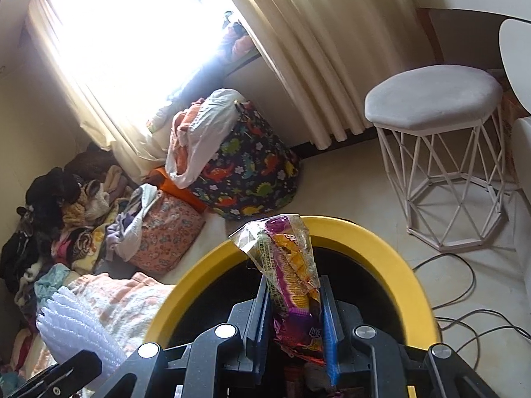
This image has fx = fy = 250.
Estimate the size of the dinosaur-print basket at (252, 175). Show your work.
True span ≈ 48.4 cm
Opposite edges: (226, 218), (274, 133)
Span in pixels = √((274 - 226)² + (218 - 133)²) = 98 px
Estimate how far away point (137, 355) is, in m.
0.065
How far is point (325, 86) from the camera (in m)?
0.943
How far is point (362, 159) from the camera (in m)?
1.139
